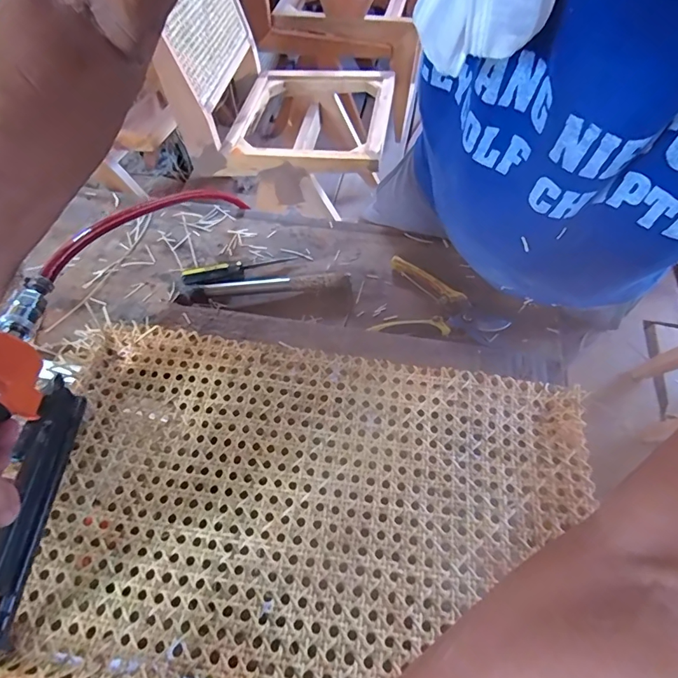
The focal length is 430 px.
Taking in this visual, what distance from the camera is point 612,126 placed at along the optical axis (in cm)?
19.0

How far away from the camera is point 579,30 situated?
0.583 ft

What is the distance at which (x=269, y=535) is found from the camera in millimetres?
354

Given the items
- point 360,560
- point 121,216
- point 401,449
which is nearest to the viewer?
point 360,560

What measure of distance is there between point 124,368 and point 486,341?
0.438 meters

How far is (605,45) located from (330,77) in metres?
1.603

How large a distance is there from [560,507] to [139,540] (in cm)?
34.5

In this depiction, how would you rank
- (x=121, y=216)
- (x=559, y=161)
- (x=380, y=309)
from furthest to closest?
(x=380, y=309), (x=121, y=216), (x=559, y=161)

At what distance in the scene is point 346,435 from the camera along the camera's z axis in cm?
39.8

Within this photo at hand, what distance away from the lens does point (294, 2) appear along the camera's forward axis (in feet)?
5.977

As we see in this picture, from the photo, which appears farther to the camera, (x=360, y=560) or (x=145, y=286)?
(x=145, y=286)

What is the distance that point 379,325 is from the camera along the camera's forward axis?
586mm

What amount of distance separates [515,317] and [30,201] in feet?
1.784

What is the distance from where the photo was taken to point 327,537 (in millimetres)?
353

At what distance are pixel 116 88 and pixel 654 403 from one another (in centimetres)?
149.5

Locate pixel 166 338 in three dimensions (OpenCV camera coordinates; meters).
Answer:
(-0.179, -0.001, 0.448)

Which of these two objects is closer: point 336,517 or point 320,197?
point 336,517

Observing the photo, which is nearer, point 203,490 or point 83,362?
point 203,490

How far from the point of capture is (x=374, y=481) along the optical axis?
37.9 centimetres

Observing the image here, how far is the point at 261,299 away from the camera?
0.618 m

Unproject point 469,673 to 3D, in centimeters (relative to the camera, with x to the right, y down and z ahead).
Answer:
(5.7, 14.7, 19.0)

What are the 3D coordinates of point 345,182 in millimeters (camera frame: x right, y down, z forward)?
(26, -677, 1867)

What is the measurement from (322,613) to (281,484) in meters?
0.102
